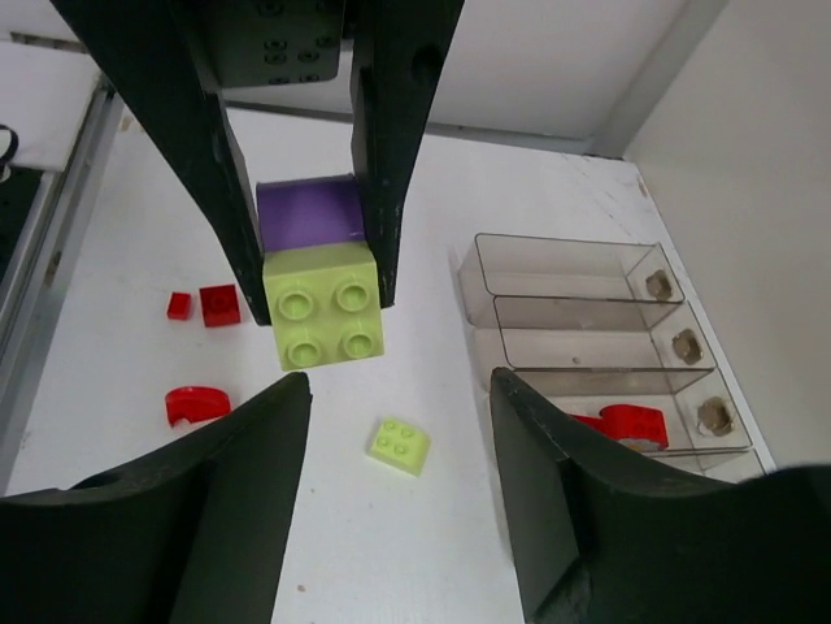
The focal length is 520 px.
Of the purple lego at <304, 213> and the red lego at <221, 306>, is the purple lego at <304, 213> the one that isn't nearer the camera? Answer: No.
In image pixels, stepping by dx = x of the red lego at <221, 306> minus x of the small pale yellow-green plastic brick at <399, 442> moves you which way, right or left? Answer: Left.
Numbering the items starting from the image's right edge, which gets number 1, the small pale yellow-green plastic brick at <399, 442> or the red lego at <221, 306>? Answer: The small pale yellow-green plastic brick.
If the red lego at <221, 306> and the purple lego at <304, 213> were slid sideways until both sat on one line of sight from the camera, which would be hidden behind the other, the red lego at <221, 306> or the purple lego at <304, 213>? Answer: The red lego.
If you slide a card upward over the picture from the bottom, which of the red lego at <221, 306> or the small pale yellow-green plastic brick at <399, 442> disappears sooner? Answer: The small pale yellow-green plastic brick.
